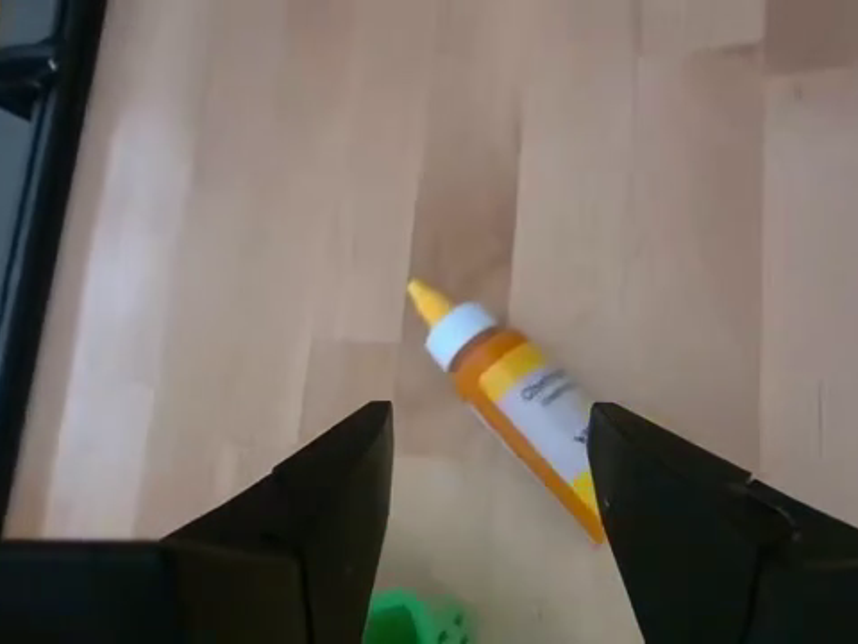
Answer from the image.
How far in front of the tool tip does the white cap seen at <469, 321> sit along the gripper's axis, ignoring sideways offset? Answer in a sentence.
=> Depth-wise, along the approach, the white cap seen at <469, 321> lies in front of the fingers by 105 mm.
